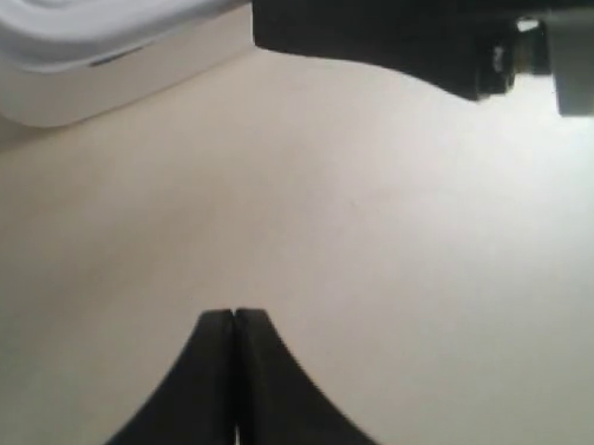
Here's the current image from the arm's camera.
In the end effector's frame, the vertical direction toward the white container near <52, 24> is up.
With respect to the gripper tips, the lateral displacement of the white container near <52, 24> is 4.1 cm to the left.
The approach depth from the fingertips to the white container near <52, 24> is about 3.5 cm.
